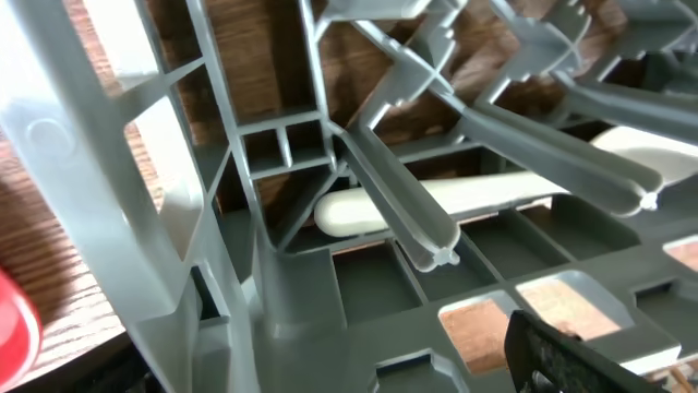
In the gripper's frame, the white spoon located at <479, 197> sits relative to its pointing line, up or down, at 0.4 cm up.
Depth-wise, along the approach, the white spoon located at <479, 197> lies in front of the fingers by 7.4 cm.
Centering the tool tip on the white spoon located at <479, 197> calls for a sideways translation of 6.0 cm to the right.
